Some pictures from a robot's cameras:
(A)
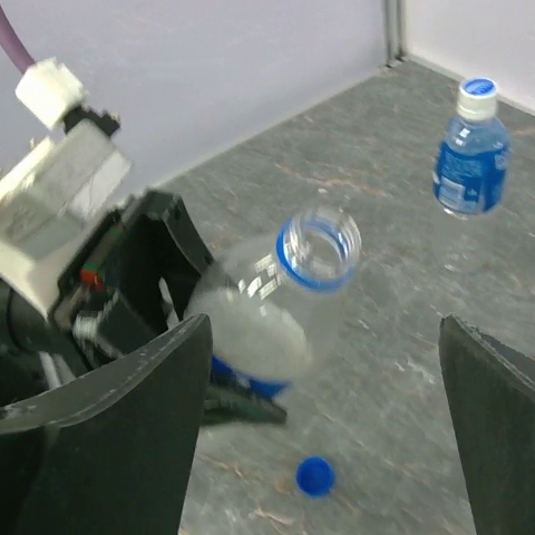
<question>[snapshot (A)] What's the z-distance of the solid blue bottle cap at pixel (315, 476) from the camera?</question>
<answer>16.0in</answer>
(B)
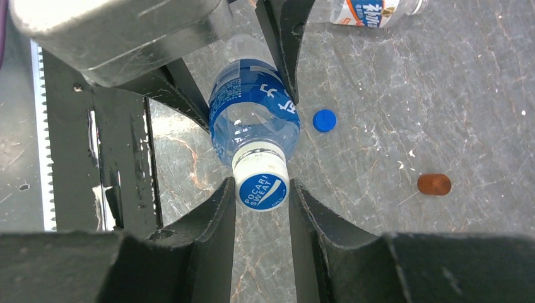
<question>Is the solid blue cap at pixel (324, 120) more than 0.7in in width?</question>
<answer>Yep</answer>
